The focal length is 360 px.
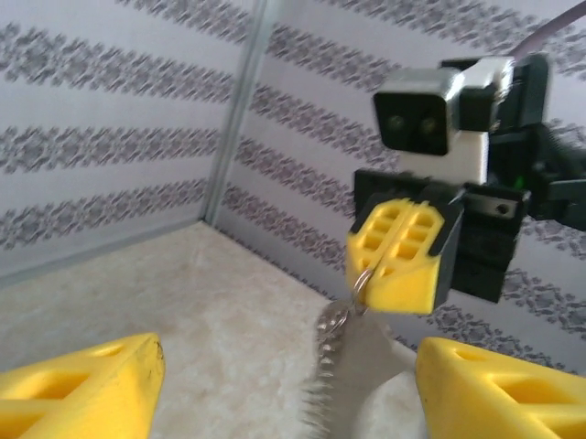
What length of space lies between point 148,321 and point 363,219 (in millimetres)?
495

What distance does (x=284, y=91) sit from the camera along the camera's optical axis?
83.8 cm

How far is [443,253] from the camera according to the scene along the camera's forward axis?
7.03 inches

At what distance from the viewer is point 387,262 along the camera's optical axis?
0.181m

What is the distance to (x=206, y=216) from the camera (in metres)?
1.008

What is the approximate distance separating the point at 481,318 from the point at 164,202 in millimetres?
746

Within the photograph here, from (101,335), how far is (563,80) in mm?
852

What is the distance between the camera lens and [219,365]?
1.828 ft

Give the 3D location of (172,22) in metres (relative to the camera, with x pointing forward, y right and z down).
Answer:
(0.645, -0.206, -0.362)

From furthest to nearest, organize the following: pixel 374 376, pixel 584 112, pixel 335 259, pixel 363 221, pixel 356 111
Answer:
pixel 335 259
pixel 356 111
pixel 584 112
pixel 363 221
pixel 374 376

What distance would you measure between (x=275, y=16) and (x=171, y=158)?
39.7 cm

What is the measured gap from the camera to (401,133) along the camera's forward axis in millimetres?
208

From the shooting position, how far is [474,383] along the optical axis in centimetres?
6.8

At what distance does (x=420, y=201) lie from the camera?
0.675 feet

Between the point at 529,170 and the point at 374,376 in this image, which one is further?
the point at 529,170

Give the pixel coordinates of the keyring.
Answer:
(331,322)

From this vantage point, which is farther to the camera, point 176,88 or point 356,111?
point 356,111

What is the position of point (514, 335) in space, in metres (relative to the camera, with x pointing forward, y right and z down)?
(0.719, 0.458, 0.228)
